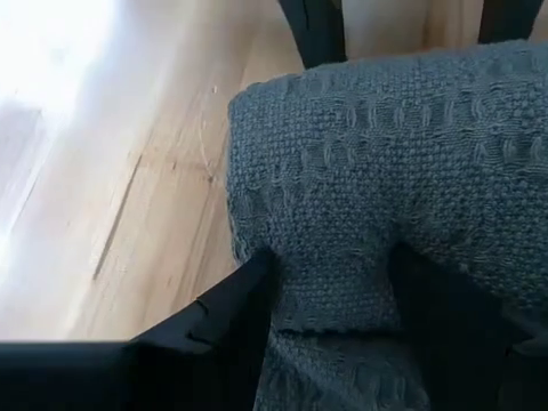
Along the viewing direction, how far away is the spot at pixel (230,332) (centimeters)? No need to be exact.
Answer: Approx. 6 cm
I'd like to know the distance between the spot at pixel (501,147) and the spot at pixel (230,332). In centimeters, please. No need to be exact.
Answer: Approx. 8 cm
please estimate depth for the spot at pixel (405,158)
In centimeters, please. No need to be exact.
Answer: Approx. 9 cm
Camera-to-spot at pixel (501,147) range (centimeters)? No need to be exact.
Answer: Approx. 9 cm
